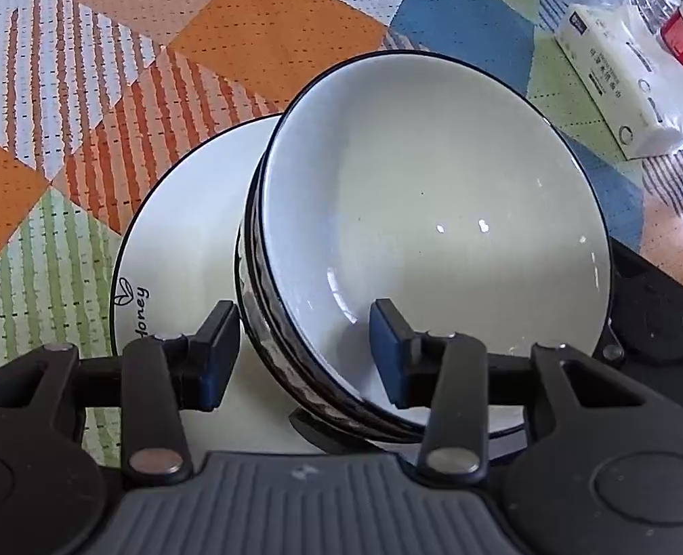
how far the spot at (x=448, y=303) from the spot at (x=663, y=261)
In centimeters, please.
roughly 28.1 cm
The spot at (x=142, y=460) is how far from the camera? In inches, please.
I'd estimate 2.5 in.
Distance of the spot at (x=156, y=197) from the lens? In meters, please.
0.198 m, roughly.
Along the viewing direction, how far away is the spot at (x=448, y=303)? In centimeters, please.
About 16.6 cm.
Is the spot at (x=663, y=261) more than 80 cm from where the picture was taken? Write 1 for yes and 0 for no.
0
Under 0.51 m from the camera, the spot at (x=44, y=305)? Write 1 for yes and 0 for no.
1
